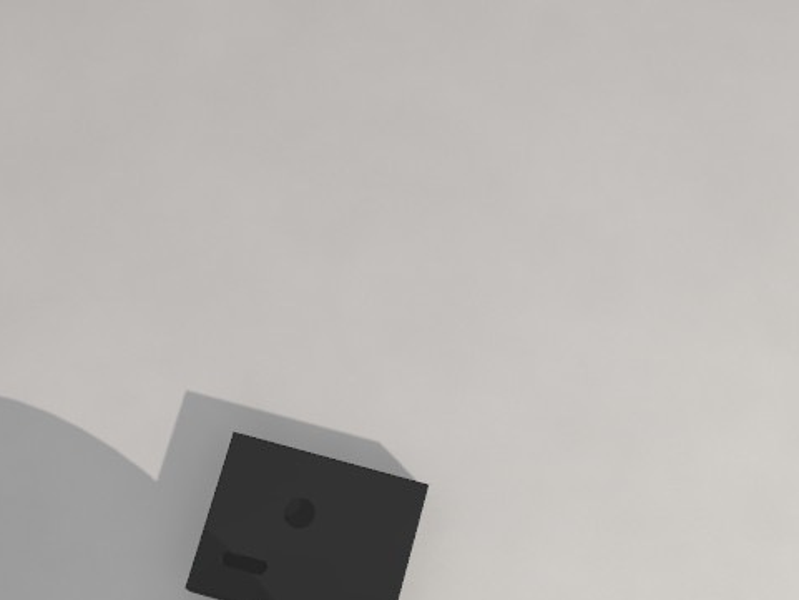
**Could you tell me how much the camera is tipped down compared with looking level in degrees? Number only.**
71

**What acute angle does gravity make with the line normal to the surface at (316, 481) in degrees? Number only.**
0

